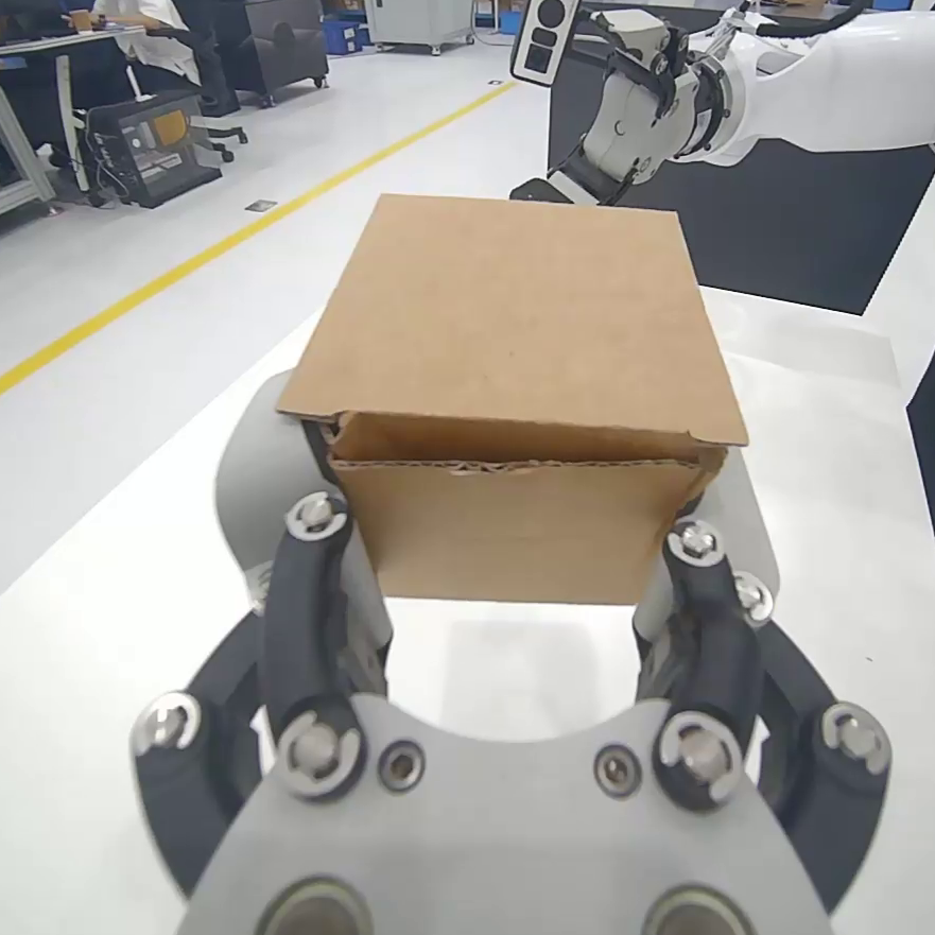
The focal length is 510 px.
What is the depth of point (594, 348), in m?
0.10
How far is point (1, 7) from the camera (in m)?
1.91
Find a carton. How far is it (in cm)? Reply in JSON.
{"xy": [511, 376], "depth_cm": 9.7}
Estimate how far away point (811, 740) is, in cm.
7.1
